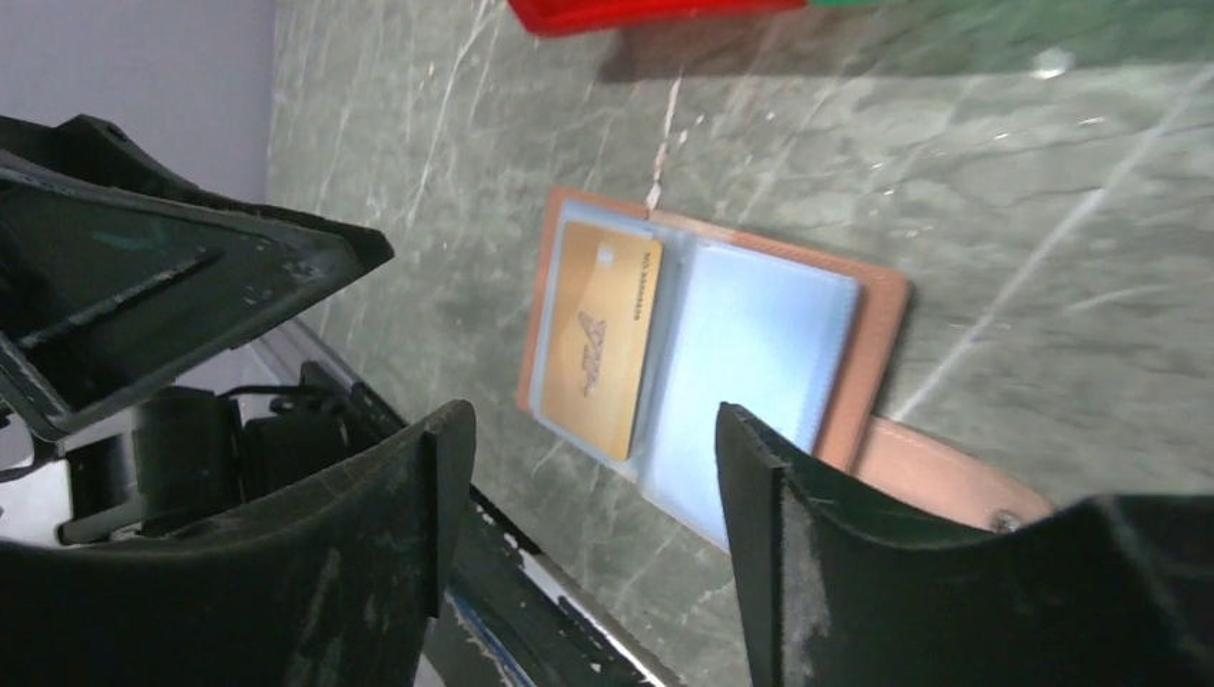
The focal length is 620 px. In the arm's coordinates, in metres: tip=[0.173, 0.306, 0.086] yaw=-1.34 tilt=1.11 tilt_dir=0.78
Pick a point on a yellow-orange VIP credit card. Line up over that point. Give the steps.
Yellow-orange VIP credit card: at (609, 261)
Spot straight below the gripper: (772, 398)
Gap right in the image: about -0.062 m
Gap up in the image: about 0.050 m
Image right, in the arm's axes = (cos(yaw), sin(yaw)) = (cos(-1.34), sin(-1.34)) = (0.229, -0.973)
Image up, in the arm's axes = (-sin(yaw), cos(yaw)) = (0.973, 0.229)
Move = gap right * image right + gap up * image up = -0.062 * (0.229, -0.973) + 0.050 * (0.973, 0.229) = (0.034, 0.072) m
Target = tip + move = (0.173, 0.306) + (0.034, 0.072) = (0.207, 0.378) m
Length of the move = sqrt(0.034^2 + 0.072^2) = 0.080 m
Lined up before moving (within 0.02 m)? 0.080 >= 0.02, so no
